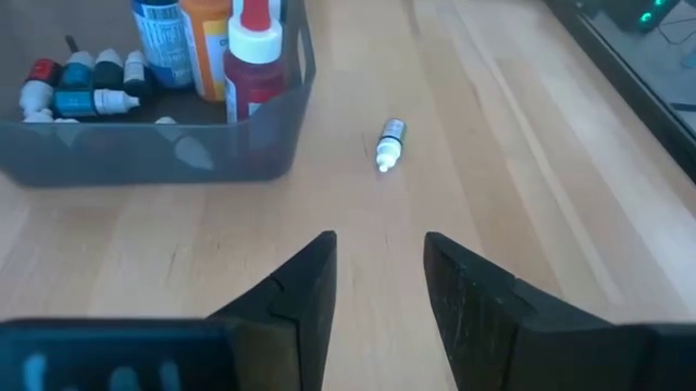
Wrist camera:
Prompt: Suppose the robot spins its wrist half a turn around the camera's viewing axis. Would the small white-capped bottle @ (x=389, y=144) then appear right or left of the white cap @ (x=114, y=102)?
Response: left

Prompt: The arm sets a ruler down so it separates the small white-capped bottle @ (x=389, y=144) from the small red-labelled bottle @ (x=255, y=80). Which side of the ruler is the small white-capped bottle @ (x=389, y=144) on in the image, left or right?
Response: right

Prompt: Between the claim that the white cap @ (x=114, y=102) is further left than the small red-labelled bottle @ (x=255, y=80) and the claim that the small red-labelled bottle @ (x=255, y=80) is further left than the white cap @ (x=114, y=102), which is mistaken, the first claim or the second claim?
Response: the second claim

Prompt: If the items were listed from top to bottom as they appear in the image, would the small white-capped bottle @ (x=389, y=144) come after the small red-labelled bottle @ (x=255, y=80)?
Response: yes

